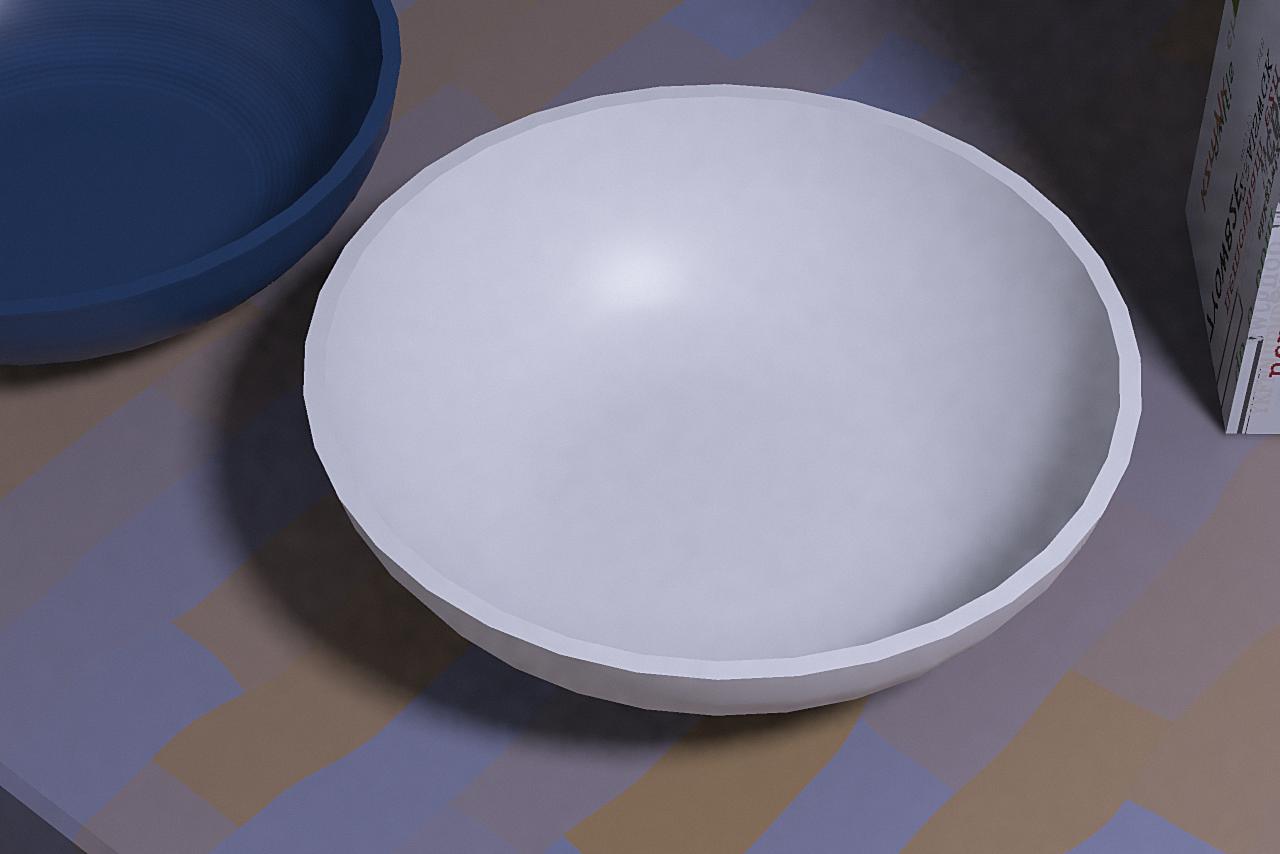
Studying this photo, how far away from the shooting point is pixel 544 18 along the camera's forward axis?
1.628 feet

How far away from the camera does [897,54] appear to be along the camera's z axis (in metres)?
0.489

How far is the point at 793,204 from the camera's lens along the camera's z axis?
432 millimetres

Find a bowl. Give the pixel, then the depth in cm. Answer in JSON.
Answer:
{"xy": [722, 395], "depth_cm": 42.4}

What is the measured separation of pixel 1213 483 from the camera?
0.417 metres

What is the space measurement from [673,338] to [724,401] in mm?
15

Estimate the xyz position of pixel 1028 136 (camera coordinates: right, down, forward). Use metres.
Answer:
(0.068, -0.051, 0.473)

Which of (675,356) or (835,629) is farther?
(675,356)

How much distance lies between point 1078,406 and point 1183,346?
4.9 cm

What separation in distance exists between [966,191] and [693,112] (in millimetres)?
45

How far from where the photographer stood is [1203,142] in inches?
17.45

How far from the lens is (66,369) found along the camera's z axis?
43.4 cm

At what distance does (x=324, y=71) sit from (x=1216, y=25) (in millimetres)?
163

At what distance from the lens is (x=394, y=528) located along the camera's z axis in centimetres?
38.3

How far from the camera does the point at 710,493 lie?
1.346ft

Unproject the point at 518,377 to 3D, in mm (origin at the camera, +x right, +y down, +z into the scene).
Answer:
(-19, -8, 422)

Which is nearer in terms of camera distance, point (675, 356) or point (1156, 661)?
point (1156, 661)

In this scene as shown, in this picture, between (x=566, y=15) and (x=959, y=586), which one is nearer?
(x=959, y=586)
